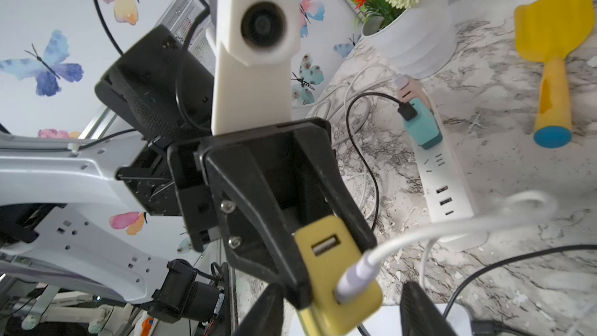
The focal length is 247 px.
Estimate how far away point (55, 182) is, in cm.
21.8
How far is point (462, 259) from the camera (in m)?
0.238
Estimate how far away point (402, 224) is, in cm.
30.7
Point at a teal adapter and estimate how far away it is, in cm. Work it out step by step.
Location: (422, 125)
Opposite edges: (405, 129), (434, 116)
Span in the image = sqrt((434 - 405)**2 + (129 - 116)**2) = 32 px
Actual span ~ 3.7 cm
Depth = focal length * actual span / span in the image = 247 * 3.7 / 32 = 28.6 cm
